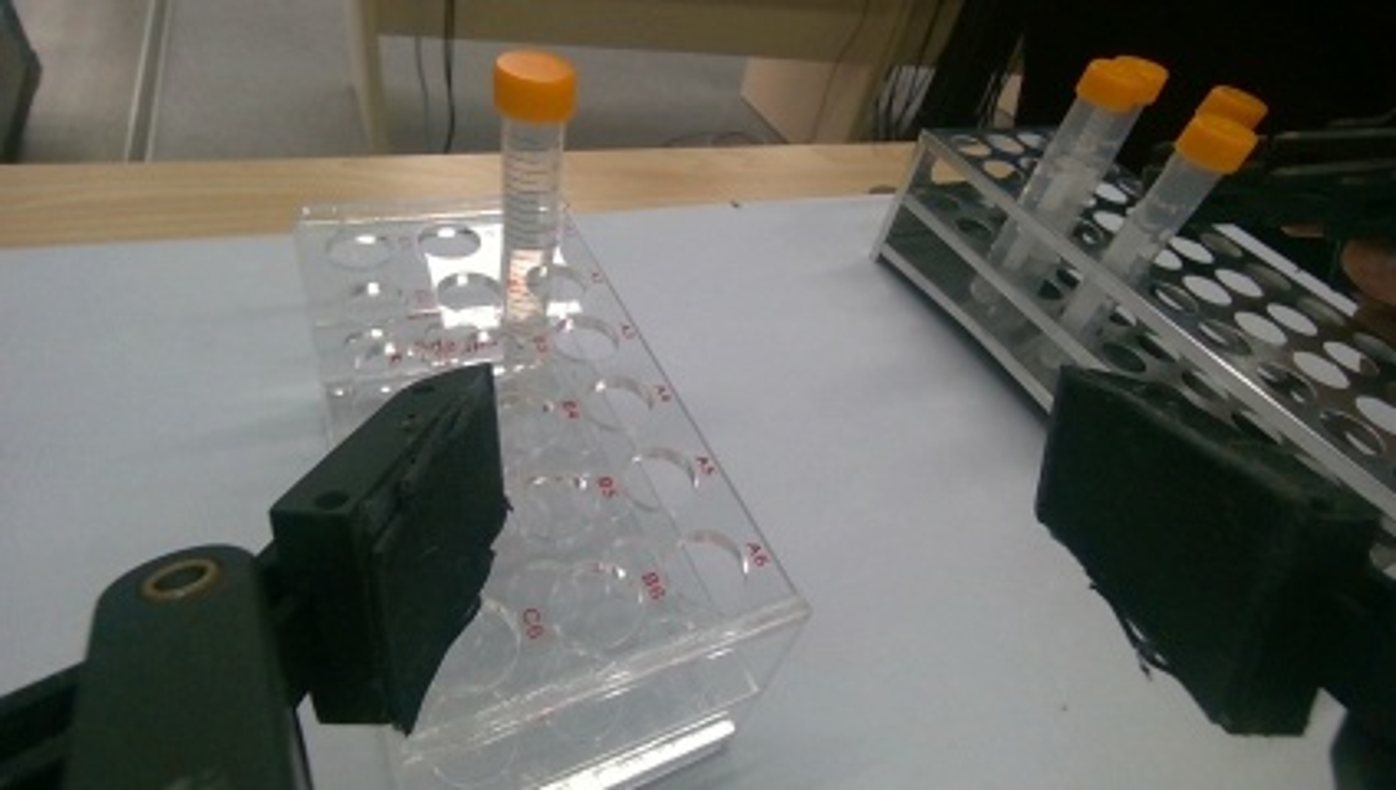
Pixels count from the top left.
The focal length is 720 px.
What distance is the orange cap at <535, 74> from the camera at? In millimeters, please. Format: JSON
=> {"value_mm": 176}
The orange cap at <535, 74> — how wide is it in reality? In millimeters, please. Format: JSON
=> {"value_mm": 19}
